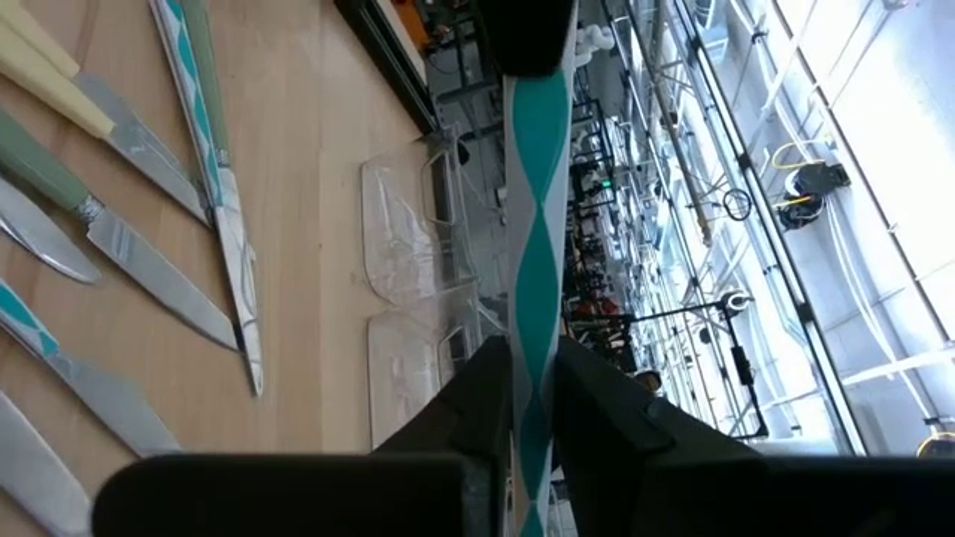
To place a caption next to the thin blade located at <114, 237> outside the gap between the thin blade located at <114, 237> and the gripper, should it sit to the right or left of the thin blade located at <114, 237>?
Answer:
left
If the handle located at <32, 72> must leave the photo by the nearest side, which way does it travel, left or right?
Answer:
left
